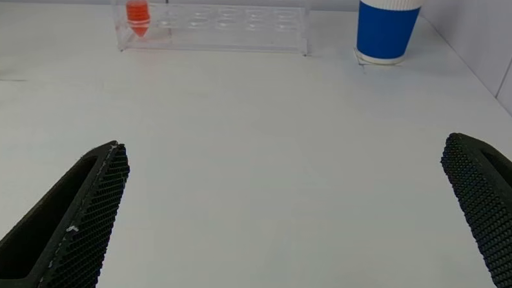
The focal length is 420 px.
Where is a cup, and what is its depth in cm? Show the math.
Position in the image: (392, 0)
Edges: (358, 15), (416, 19)
Span in pixels = √((416 − 358)² + (19 − 15)²) = 58 px
True span ≈ 6.3 cm
Depth = focal length × true span / span in pixels = 420 × 6.3 / 58 = 45.6 cm
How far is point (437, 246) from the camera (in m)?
0.28
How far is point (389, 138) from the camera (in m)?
0.39
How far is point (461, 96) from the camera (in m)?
0.45
